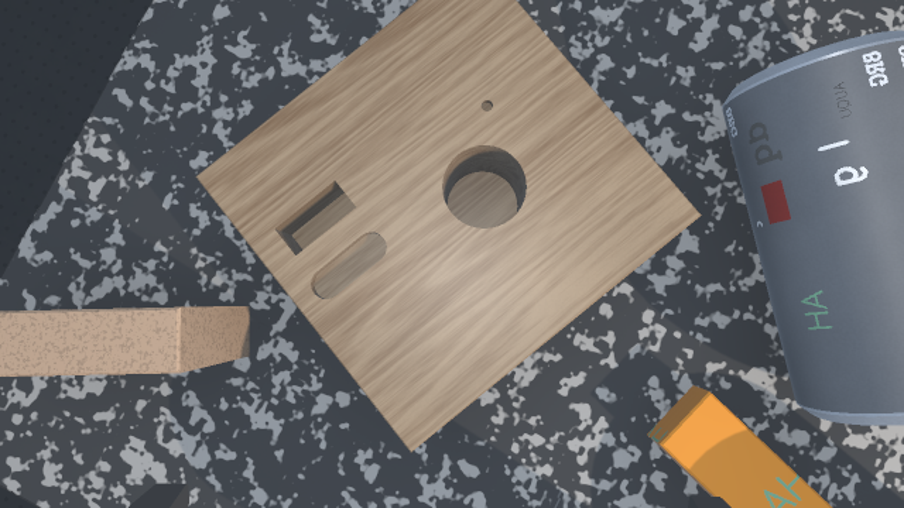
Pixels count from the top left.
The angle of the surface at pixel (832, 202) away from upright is 49 deg.
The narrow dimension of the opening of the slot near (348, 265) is 11 mm.
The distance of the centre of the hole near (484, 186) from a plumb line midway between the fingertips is 80 mm.
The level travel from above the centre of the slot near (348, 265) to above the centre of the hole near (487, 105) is 73 mm.
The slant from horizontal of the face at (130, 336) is 0 deg.
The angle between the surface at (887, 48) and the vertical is 85 deg.
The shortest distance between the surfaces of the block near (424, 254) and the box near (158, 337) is 26 mm.
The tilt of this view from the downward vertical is 5 deg.
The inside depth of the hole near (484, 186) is 43 mm.
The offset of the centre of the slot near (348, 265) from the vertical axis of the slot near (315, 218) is 20 mm.
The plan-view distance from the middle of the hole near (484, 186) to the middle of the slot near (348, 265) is 54 mm.
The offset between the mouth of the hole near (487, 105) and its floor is 3 mm.
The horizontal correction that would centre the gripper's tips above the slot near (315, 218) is 83 mm.
